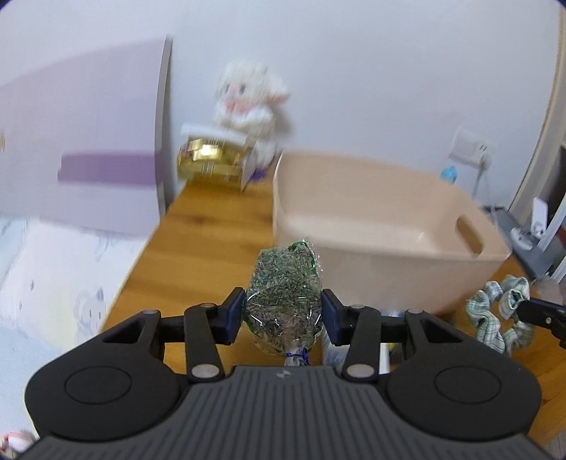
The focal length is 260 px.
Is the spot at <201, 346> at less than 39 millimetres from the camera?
No
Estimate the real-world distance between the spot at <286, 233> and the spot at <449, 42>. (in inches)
Approx. 27 inches
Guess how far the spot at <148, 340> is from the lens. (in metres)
Approx. 0.07 metres
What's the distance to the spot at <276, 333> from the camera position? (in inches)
Approx. 5 inches
